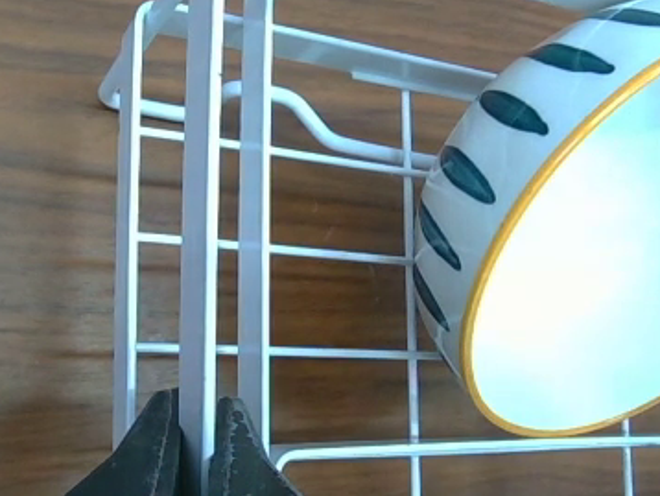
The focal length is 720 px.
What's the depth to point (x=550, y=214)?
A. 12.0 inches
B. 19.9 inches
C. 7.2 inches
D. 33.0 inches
C

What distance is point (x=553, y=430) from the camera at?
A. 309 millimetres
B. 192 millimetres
B

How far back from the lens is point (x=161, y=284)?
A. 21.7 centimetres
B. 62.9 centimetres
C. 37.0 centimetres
A

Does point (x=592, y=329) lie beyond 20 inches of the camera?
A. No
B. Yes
A

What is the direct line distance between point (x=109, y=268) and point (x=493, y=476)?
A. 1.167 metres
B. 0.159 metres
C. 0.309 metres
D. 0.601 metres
B

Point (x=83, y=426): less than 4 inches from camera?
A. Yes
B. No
B

